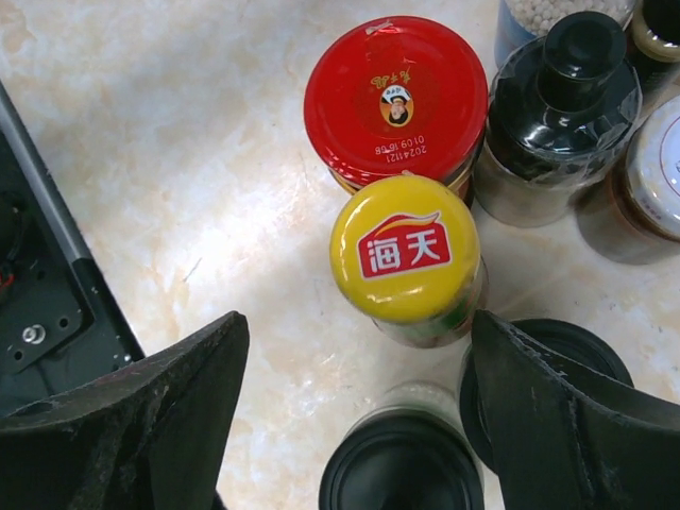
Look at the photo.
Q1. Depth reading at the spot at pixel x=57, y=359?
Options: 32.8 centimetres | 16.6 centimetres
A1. 32.8 centimetres

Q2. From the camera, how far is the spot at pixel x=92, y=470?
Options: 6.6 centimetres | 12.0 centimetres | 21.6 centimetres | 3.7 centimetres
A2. 6.6 centimetres

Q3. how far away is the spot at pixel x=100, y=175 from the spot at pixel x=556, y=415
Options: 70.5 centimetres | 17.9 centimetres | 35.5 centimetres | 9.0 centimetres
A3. 35.5 centimetres

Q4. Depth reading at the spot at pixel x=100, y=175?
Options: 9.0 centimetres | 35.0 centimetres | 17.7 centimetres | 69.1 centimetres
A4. 35.0 centimetres

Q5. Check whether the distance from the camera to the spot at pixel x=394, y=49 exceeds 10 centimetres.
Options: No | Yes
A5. Yes

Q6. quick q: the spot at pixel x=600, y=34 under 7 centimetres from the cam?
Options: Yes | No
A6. No

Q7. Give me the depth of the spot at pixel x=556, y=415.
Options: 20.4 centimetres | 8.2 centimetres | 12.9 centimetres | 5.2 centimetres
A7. 8.2 centimetres

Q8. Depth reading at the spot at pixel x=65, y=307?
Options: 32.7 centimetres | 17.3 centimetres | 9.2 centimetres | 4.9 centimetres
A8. 32.7 centimetres

